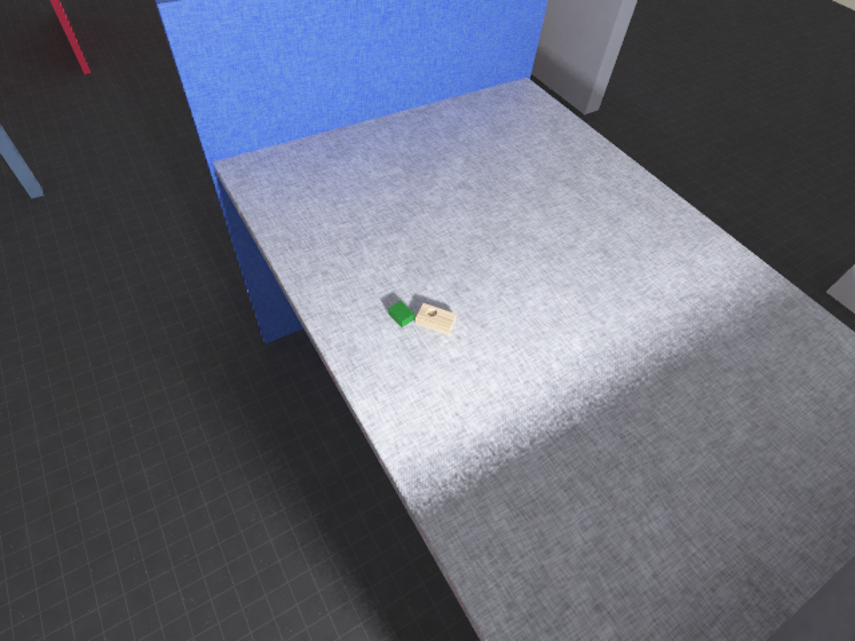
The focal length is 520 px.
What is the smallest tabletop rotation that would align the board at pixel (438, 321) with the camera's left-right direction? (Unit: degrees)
21 deg.
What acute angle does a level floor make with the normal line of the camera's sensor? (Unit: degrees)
53 deg.
